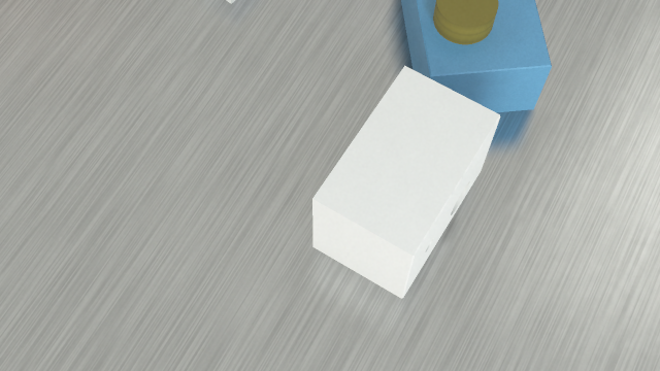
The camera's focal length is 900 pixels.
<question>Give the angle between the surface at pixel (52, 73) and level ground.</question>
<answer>0 degrees</answer>
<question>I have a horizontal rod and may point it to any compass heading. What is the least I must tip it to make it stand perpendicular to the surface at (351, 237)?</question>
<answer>0 degrees</answer>
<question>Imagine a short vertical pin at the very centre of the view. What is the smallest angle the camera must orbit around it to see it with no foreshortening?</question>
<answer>64 degrees</answer>
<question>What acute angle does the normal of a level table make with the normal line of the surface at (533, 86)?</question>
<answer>90 degrees</answer>
